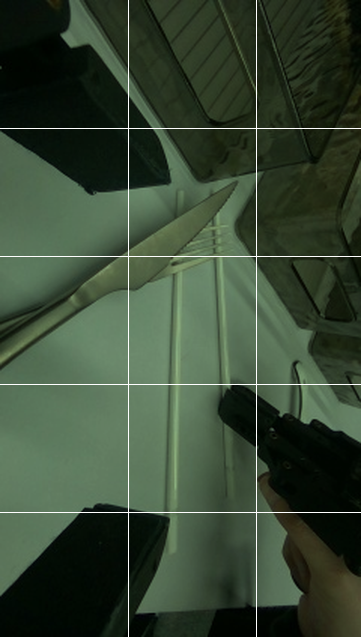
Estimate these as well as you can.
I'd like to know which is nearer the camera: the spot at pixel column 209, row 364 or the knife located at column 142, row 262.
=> knife located at column 142, row 262
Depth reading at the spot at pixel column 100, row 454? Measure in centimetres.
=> 18.8
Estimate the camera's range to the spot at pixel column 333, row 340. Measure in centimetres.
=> 33.8
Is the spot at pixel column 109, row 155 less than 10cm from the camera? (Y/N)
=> Y
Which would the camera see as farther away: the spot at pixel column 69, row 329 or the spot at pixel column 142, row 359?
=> spot at pixel column 142, row 359
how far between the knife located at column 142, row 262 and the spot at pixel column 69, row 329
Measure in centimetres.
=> 5.1
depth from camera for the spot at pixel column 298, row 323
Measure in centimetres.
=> 32.2
